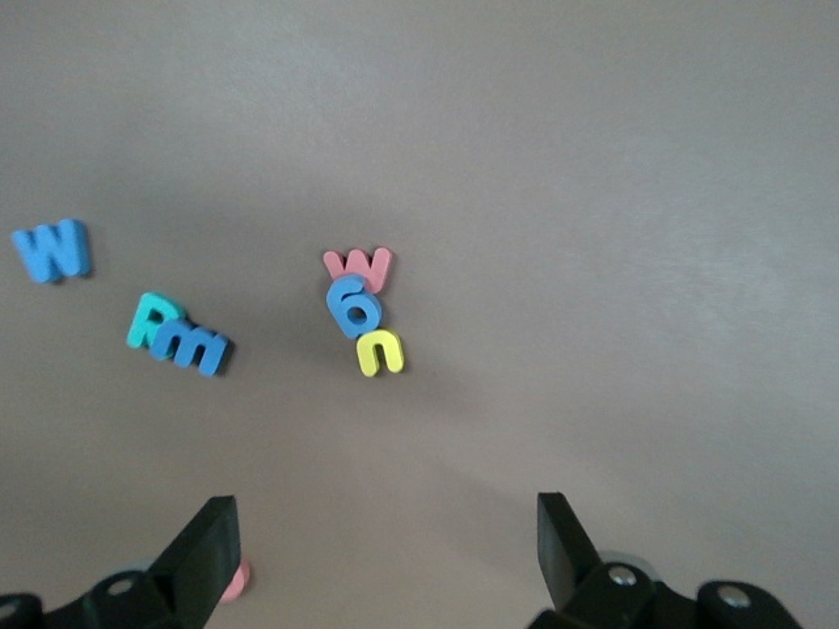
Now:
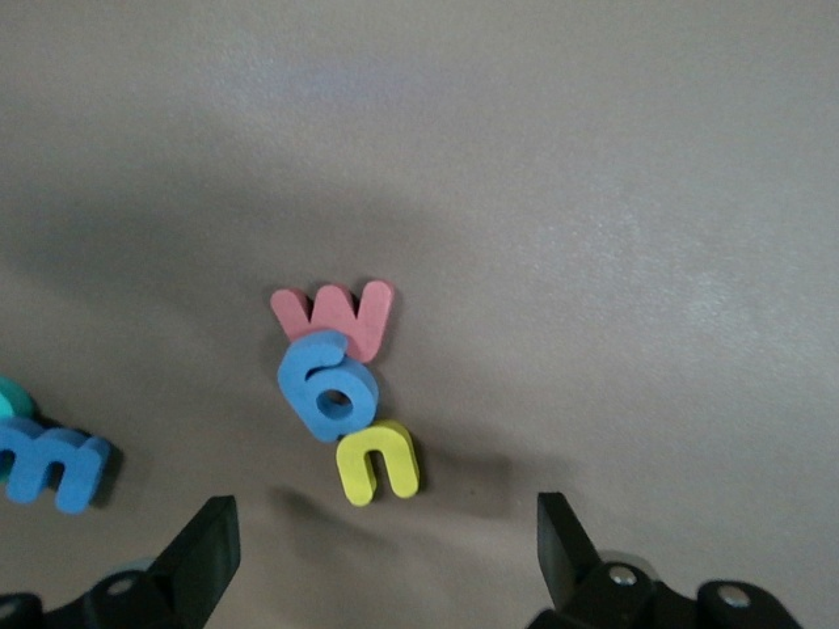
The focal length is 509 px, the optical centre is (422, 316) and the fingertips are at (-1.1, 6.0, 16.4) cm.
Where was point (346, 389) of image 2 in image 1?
[363, 307]
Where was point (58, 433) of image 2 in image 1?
[202, 328]
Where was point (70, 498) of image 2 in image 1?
[206, 367]
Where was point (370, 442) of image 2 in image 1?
[376, 339]
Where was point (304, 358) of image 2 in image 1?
[341, 288]
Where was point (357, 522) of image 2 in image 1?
[367, 387]
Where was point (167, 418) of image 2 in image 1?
[260, 324]
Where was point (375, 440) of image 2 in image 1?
[379, 338]
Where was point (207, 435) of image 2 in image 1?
[283, 334]
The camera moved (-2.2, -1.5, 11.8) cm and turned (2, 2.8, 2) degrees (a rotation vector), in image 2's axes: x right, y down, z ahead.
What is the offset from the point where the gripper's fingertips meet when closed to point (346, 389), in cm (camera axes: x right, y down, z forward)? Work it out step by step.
In image 1: (363, 307)
Lens distortion: small
Corrected for the turn = (363, 307) rotated by (-2, -2.8, -2) degrees = (338, 327)
Parallax in y = 327 - 389 = -62 px
Pixels from centre = 327 - 316 = 11 px
Depth = (focal length * move down - pixels from centre * move ahead) / parallax = (509 * (-1.5) - 11 * 11.8) / (-62) = (-763.5 - 129.8) / (-62) = -893.3 / (-62) = 14.4 cm
Right of the camera = (x - centre x) * depth / focal length = (346 - 422) * 14.4 / 509 = -2.2 cm
Down from the camera = (y - centre y) * depth / focal length = (389 - 316) * 14.4 / 509 = 2.1 cm
Offset = (right, down, depth) - fingertips = (-2.2, 2.1, 14.4) - (-1.1, 6.0, 16.4) = (-1.1, -3.9, -2.0) cm
Between the fingers? no
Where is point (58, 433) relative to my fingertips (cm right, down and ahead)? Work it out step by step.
In image 1: (202, 328)
Lens distortion: small
Corrected for the turn = (202, 328) rotated by (-2, -2.8, -2) degrees = (172, 355)
Parallax in x = 172 - 58 = 114 px
Pixels from centre = 172 - 422 = -250 px
Depth = (focal length * move right - pixels from centre * move ahead) / parallax = (509 * (-2.2) - (-250) * 11.8) / 114 = (-1119.8 - (-2950)) / 114 = 1830.2 / 114 = 16.1 cm
Right of the camera ≈ -11.7 cm
Down from the camera ≈ 3.7 cm
Offset = (right, down, depth) - fingertips = (-11.7, 3.7, 16.1) - (-1.1, 6.0, 16.4) = (-10.6, -2.3, -0.3) cm
Between the fingers? no
